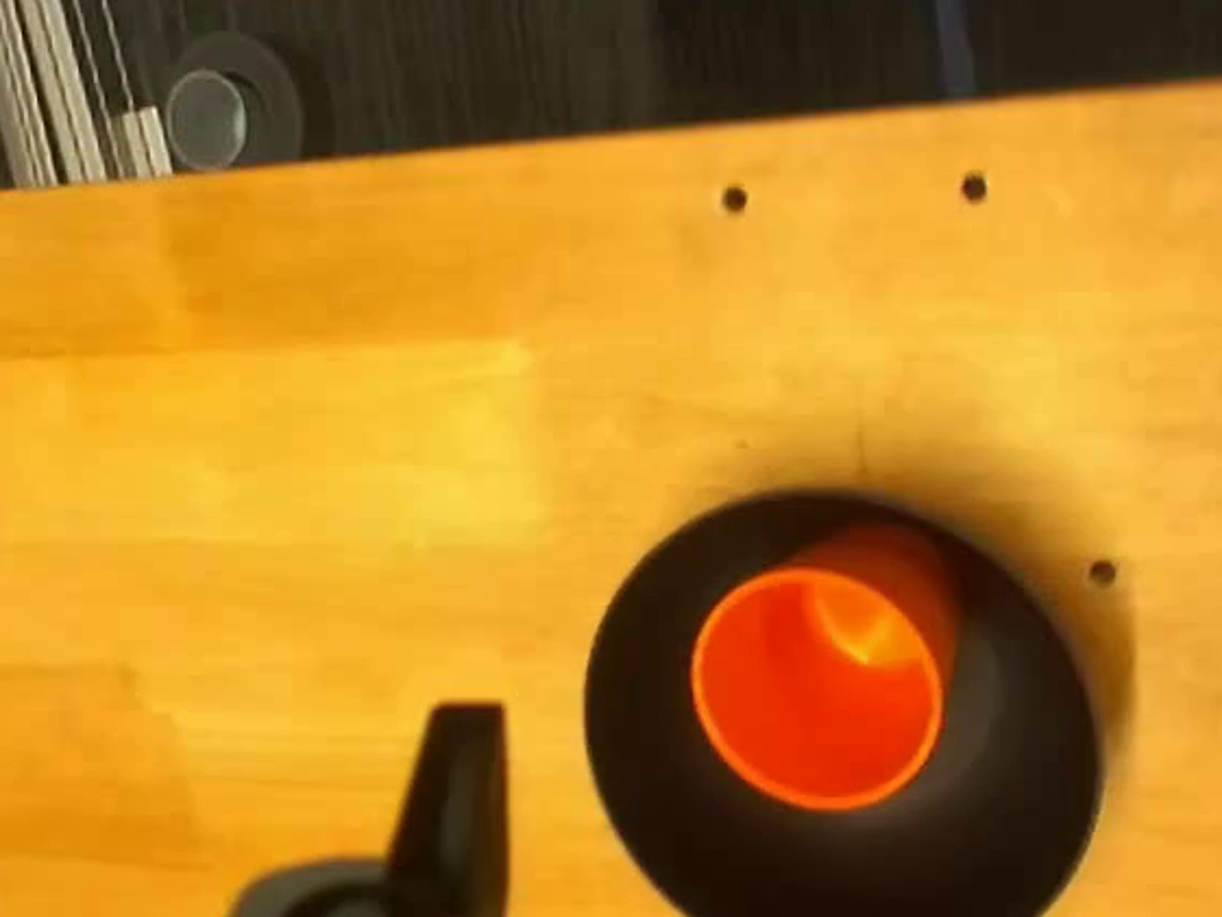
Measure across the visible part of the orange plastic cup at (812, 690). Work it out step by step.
Physical span ≈ 8.9 cm
Opposite edges: (710, 742), (957, 618)
Span in pixels = √((957 − 710)² + (742 − 618)²) = 276 px
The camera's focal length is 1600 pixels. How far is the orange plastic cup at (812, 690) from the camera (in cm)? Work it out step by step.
Depth = focal length × physical span / span in pixels = 1600 × 8.9 / 276 = 51.6 cm
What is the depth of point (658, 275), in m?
0.564
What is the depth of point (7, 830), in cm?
77.2
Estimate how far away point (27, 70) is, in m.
1.507
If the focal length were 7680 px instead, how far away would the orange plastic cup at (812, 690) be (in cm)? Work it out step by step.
Depth = focal length × physical span / span in pixels = 7680 × 8.9 / 276 = 247.7 cm
